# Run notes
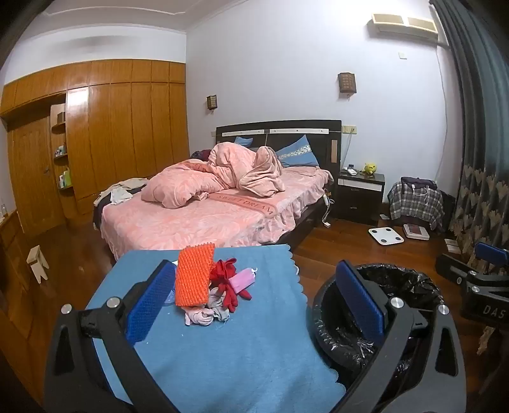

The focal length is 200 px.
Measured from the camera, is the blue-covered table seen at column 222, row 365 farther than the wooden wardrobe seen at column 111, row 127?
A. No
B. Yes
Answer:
A.
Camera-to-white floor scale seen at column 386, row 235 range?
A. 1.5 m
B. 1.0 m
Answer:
A.
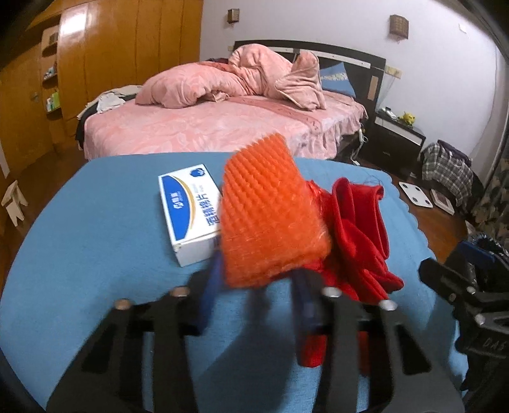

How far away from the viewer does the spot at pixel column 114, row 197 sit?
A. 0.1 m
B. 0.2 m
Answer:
B.
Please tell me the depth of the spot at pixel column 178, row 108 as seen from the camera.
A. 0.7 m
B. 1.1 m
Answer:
A.
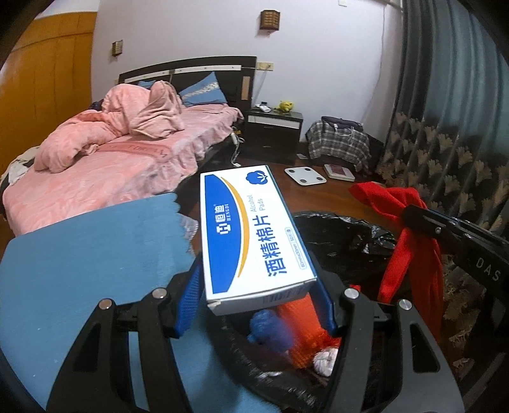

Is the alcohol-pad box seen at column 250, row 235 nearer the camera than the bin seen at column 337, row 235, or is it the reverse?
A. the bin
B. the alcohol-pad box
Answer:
B.
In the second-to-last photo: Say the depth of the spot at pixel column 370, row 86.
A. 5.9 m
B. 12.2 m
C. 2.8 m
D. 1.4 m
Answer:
D.
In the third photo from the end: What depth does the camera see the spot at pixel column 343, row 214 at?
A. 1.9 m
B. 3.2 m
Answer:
A.
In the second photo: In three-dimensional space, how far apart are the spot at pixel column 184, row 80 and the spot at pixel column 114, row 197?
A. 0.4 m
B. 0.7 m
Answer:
B.
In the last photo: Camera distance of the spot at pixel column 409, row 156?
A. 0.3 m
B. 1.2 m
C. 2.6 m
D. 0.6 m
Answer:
B.
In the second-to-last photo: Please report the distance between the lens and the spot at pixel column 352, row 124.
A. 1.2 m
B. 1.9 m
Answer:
A.
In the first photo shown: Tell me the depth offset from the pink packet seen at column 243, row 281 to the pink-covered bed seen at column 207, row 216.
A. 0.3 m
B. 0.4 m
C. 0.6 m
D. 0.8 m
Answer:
C.
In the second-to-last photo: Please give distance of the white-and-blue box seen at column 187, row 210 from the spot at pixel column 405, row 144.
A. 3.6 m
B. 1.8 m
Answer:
B.
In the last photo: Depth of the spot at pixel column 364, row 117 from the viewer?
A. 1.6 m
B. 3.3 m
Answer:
A.
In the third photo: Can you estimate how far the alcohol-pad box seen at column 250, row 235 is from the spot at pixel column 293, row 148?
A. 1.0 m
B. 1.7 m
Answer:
B.
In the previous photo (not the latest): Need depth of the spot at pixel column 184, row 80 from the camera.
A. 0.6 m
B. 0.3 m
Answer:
A.
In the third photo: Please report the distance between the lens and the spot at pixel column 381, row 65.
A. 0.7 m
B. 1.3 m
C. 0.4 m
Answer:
B.
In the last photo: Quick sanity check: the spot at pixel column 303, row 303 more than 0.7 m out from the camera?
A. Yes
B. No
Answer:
B.
